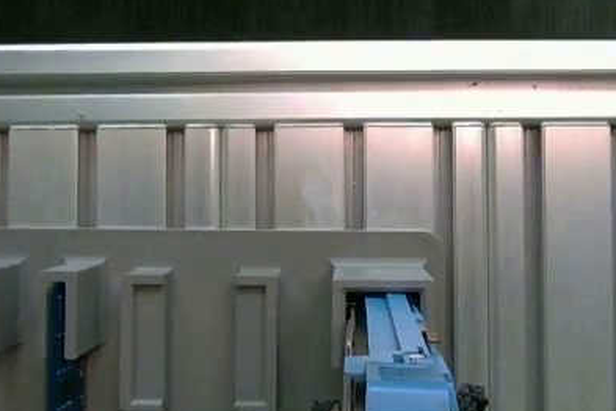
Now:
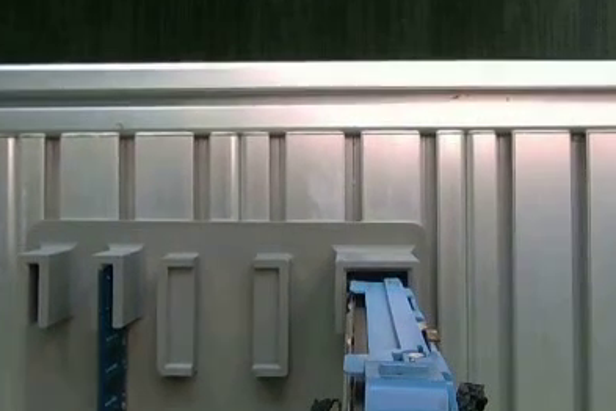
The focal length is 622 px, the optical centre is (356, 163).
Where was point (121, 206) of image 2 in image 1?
[80, 211]
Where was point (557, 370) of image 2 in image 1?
[595, 405]
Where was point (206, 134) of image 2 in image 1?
[180, 126]
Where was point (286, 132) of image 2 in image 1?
[275, 125]
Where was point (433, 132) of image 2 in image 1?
[448, 124]
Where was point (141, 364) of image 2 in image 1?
[102, 401]
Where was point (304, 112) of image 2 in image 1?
[297, 101]
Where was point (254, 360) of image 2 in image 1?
[236, 395]
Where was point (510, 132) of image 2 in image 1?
[539, 124]
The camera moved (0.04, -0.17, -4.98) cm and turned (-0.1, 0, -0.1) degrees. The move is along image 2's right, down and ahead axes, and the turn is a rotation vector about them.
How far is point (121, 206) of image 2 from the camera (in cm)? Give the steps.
In image 1: (80, 211)
Lens distortion: small
With the camera's turn undone = (80, 211) rotated by (0.1, 0, 0.1) degrees = (80, 209)
Shift in x = 80 - 121 = -41 px
Pixels from centre = 80 - 356 = -276 px
Depth = (focal length * move right - pixels from centre * move ahead) / shift = (622 * 0.04 - (-276) * (-4.98)) / (-41) = (24.88 - 1374.48) / (-41) = -1349.6 / (-41) = 32.9 cm
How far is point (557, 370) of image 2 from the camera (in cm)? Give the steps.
In image 1: (595, 405)
Lens distortion: small
With the camera's turn undone = (595, 405) rotated by (0.1, 0, 0.1) degrees = (594, 404)
Shift in x = 594 - 557 = 37 px
Pixels from centre = 594 - 356 = 238 px
Depth = (focal length * move right - pixels from centre * move ahead) / shift = (622 * 0.04 - 238 * (-4.98)) / 37 = (24.88 - (-1185.24)) / 37 = 1210.12 / 37 = 32.7 cm
